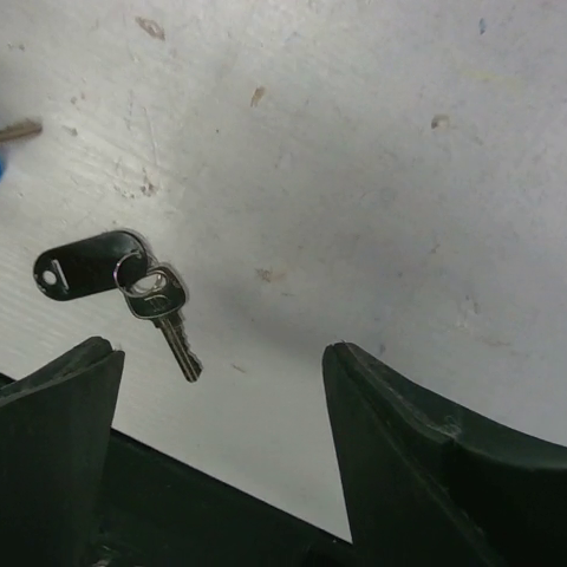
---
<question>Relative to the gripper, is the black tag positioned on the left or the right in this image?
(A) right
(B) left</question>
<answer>B</answer>
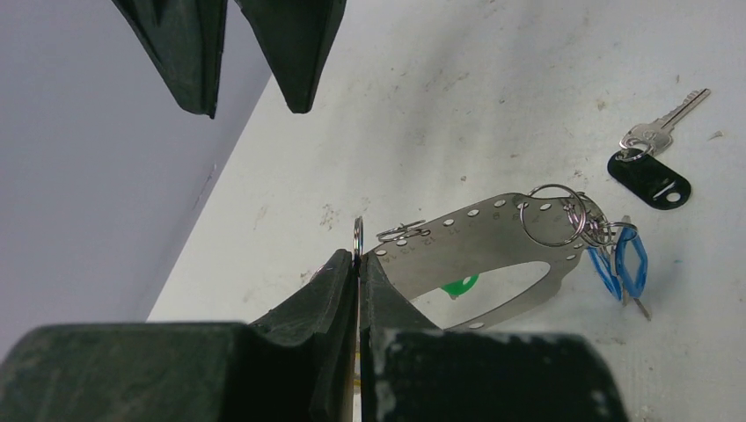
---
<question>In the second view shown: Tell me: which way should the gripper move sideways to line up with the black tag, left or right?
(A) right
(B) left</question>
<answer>A</answer>
